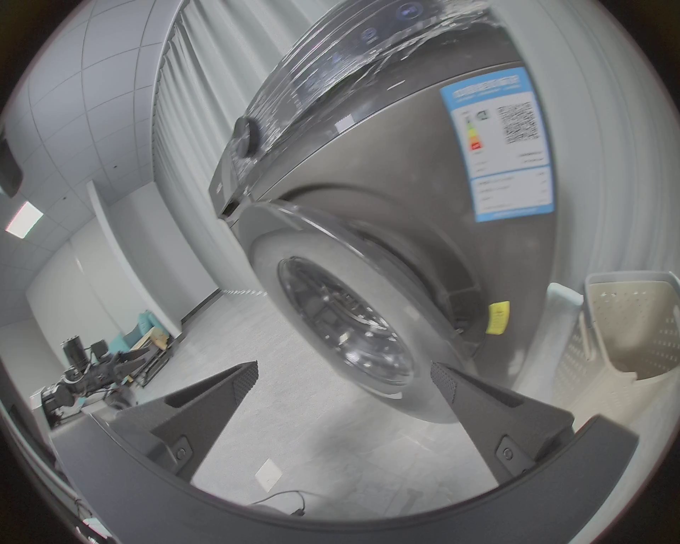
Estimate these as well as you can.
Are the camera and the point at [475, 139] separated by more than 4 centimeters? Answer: yes
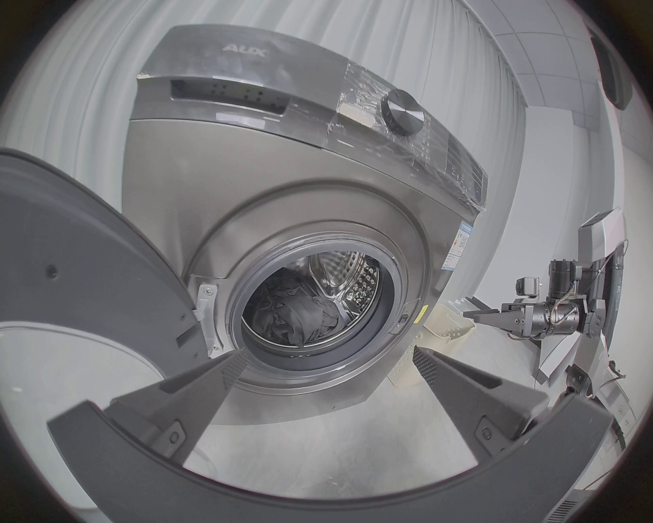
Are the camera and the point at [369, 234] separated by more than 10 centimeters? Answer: yes
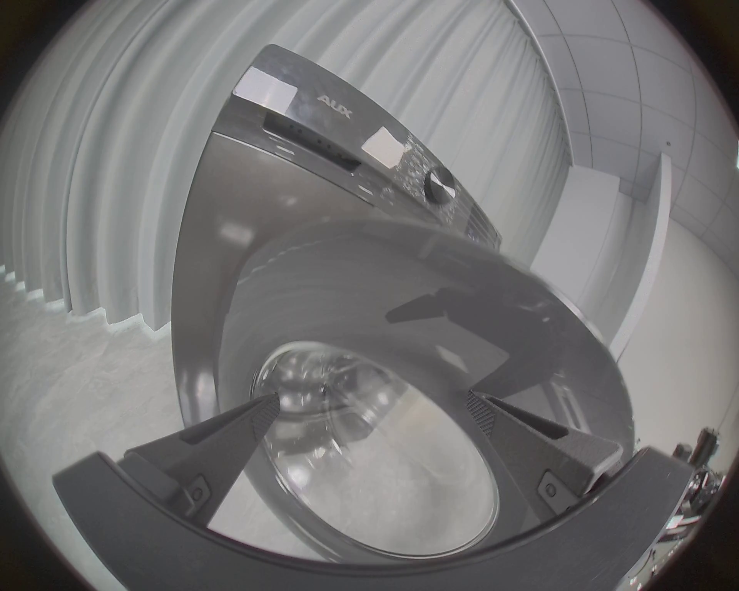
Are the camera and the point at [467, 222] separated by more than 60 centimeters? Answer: no
